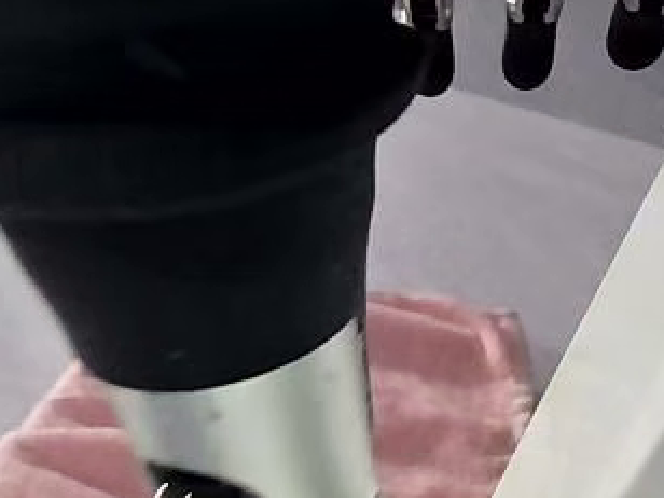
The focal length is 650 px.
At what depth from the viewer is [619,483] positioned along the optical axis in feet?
0.259

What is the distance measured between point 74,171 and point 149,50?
1.1 centimetres

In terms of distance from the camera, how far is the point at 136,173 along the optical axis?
5.3cm

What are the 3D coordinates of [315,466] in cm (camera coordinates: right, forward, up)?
(-0.1, 7.3, -2.4)

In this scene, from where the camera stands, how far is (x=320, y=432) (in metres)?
0.071

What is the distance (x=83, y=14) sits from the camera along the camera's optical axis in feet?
0.160

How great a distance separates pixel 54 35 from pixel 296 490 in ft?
0.164

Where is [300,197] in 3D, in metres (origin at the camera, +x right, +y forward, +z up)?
(-0.002, 0.057, 0.005)

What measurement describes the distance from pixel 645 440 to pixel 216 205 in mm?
58

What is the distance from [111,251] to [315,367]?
2.2 cm

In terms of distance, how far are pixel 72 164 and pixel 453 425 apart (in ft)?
1.685

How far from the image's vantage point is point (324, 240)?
0.199ft

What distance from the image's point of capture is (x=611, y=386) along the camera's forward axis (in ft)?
0.279

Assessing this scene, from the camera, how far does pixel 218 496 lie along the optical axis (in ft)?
0.235

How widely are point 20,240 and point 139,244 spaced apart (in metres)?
0.010

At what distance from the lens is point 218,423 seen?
0.219 feet

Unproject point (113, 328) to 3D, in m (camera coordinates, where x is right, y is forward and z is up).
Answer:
(-0.019, 0.062, -0.007)

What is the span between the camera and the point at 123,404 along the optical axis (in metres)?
0.069
